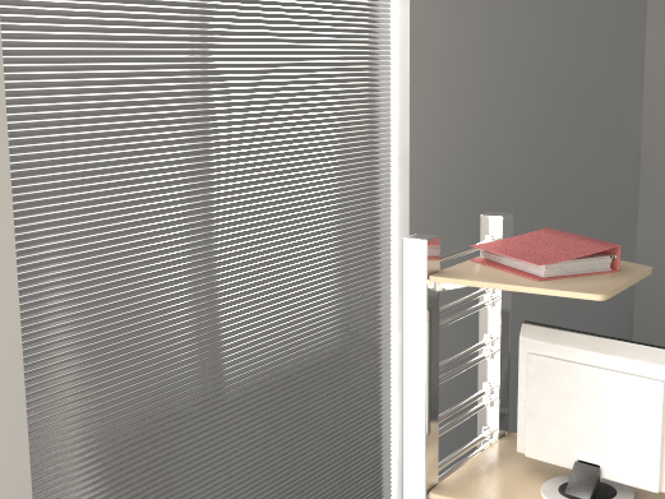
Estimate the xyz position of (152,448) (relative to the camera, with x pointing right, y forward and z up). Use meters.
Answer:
(-0.54, 3.46, -0.60)

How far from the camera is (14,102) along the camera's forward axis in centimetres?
292

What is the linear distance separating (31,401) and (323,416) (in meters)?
1.45

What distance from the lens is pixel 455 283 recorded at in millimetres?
2816

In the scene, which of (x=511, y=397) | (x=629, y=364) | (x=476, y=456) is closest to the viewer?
(x=629, y=364)

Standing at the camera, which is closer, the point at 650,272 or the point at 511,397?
the point at 650,272

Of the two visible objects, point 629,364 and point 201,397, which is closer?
point 629,364

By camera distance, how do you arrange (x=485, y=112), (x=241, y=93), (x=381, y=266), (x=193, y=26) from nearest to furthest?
(x=193, y=26), (x=241, y=93), (x=381, y=266), (x=485, y=112)

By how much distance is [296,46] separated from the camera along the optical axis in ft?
12.8

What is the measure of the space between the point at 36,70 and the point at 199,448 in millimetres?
1325

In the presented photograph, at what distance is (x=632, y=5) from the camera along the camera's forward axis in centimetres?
672

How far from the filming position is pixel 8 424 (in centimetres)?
289

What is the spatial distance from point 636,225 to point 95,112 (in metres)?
4.80

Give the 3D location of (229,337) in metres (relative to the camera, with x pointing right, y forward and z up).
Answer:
(-0.33, 3.74, -0.29)

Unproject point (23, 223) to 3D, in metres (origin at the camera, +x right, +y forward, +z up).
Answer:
(-0.78, 2.97, 0.06)

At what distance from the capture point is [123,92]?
10.6ft

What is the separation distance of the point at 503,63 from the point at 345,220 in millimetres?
1402

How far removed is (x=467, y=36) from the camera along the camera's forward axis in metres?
4.86

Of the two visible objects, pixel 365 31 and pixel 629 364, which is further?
pixel 365 31

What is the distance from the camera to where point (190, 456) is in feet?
11.9

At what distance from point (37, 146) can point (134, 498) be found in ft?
3.60

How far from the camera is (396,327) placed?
4.67 meters

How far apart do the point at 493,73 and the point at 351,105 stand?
3.66ft
